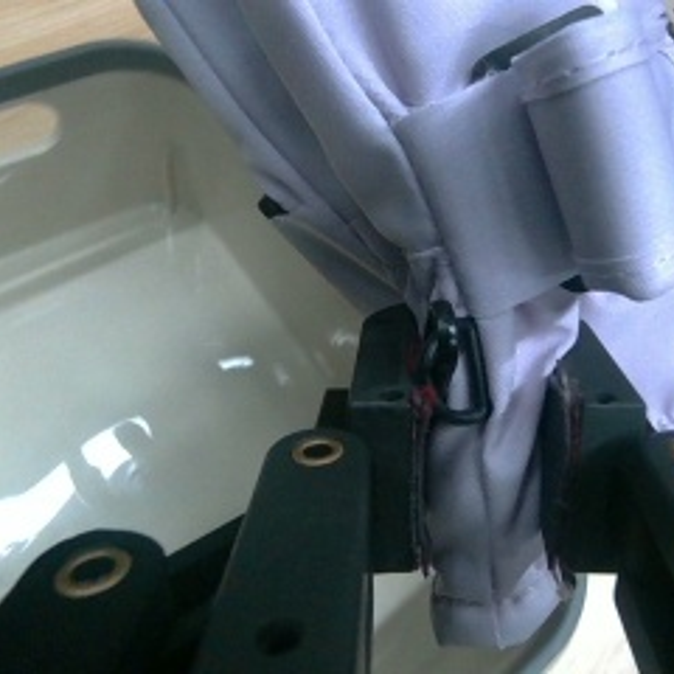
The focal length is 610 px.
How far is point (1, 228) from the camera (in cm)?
25.9
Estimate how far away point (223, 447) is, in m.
0.26
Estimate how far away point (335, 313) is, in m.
0.29
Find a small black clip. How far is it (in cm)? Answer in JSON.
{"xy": [450, 344], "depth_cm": 8.2}
